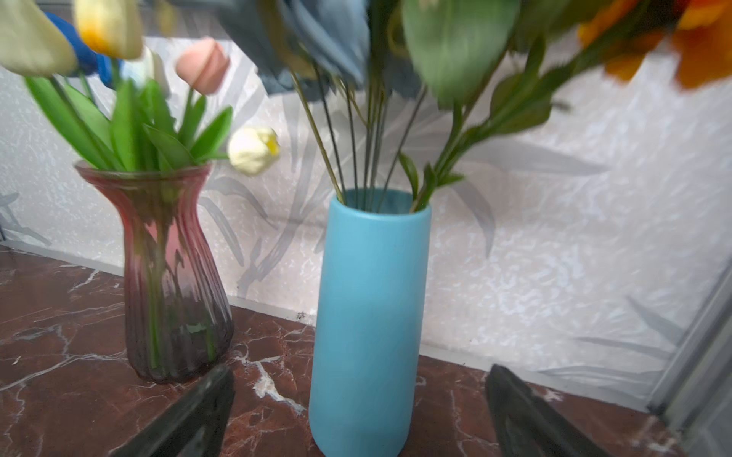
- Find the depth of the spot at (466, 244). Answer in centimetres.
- 33.6 cm
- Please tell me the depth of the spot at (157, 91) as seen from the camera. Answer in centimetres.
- 19.2 cm
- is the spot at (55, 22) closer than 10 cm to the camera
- nope
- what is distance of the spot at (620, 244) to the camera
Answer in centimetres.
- 29.2 cm
